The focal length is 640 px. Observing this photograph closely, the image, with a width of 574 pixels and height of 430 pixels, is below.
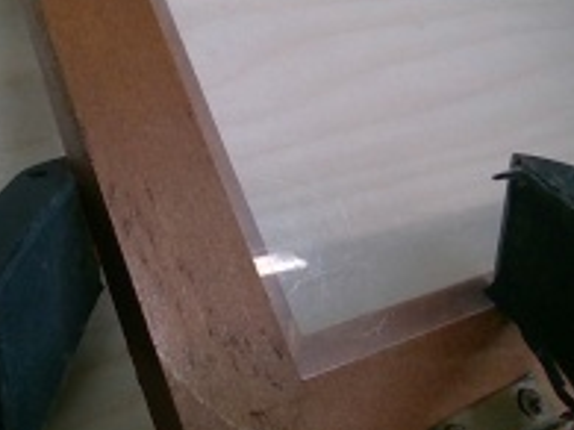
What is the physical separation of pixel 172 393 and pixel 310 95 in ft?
0.33

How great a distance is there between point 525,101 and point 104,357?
155 mm

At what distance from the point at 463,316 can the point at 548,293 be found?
1.1 cm

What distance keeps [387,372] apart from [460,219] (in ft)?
0.31

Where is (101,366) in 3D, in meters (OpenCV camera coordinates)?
(-0.032, 0.026, 0.111)

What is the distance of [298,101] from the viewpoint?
15.3 centimetres

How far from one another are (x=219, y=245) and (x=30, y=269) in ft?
0.07

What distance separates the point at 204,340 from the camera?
7.5 centimetres

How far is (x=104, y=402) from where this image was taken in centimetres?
11.0

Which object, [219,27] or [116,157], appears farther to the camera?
[219,27]

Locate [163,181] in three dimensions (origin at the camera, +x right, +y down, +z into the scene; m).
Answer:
(-0.014, -0.004, 0.074)

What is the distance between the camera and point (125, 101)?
0.08 metres

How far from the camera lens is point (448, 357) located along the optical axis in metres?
0.09

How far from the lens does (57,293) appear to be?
0.250 ft

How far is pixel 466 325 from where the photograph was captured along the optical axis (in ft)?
0.28

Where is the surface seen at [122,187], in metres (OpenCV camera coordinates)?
(-0.019, -0.003, 0.071)

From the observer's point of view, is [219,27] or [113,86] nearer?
[113,86]

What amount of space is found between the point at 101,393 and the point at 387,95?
0.10 metres

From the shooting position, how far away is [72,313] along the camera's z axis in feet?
0.27

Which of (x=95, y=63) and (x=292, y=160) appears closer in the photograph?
(x=95, y=63)

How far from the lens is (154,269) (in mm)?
68
